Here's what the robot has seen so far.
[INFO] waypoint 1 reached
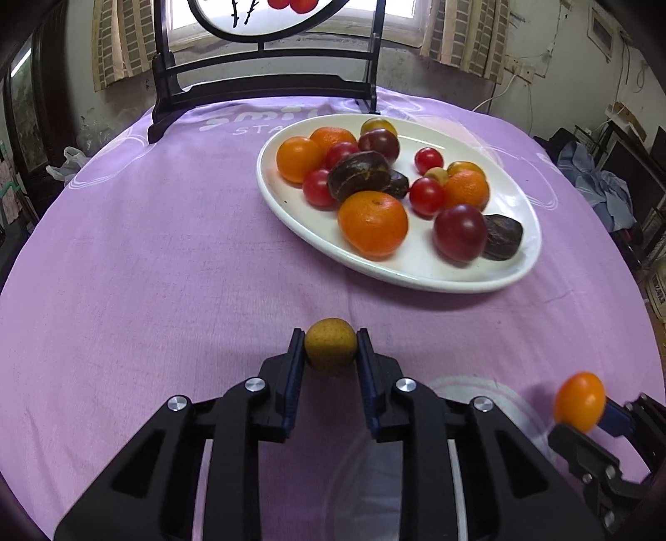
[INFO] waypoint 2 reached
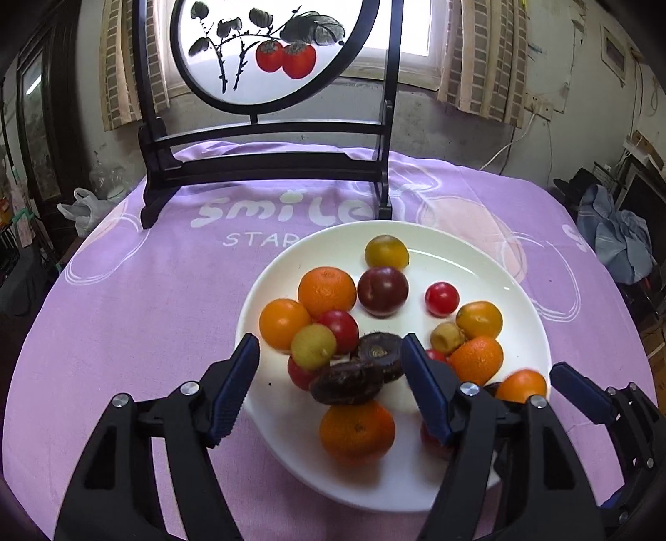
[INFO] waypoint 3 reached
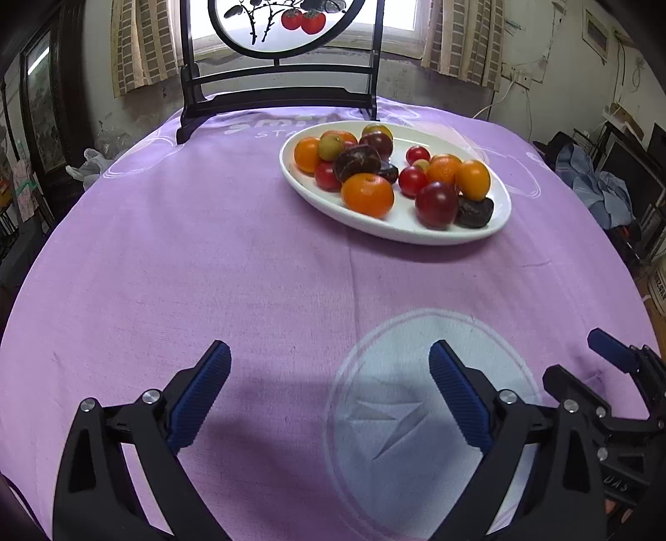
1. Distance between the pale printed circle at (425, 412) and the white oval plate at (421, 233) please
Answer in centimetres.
In the real scene, the pale printed circle at (425, 412) and the white oval plate at (421, 233) are separated by 11.5 centimetres, point to point.
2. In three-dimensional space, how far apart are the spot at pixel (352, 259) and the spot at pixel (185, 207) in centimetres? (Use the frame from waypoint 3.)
The distance from the spot at pixel (352, 259) to the spot at pixel (185, 207) is 17.8 centimetres.
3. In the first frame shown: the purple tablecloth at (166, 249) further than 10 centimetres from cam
yep
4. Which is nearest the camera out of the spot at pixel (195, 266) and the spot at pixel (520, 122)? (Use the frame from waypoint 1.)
Of the spot at pixel (195, 266) and the spot at pixel (520, 122), the camera is closer to the spot at pixel (195, 266).
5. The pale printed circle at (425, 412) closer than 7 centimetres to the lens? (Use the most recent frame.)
nope
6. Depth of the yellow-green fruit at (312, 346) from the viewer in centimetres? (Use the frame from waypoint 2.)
The estimated depth of the yellow-green fruit at (312, 346) from the camera is 13.7 centimetres.
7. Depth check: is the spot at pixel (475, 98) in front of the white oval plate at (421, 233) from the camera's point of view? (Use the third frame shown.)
nope
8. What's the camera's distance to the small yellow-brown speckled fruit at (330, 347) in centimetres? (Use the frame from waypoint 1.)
From where the picture was taken, the small yellow-brown speckled fruit at (330, 347) is about 10.6 centimetres away.
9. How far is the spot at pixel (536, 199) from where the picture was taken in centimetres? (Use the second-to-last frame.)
The z-distance from the camera to the spot at pixel (536, 199) is 36.7 centimetres.
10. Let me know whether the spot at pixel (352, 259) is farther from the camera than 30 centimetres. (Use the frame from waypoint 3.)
nope
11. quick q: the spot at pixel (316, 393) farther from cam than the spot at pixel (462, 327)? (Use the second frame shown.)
nope
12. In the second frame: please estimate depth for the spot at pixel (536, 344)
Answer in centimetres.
The camera sees the spot at pixel (536, 344) at a depth of 16.2 centimetres.
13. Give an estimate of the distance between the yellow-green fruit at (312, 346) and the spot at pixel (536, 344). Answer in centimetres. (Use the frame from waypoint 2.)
The vector from the yellow-green fruit at (312, 346) to the spot at pixel (536, 344) has a length of 19.3 centimetres.
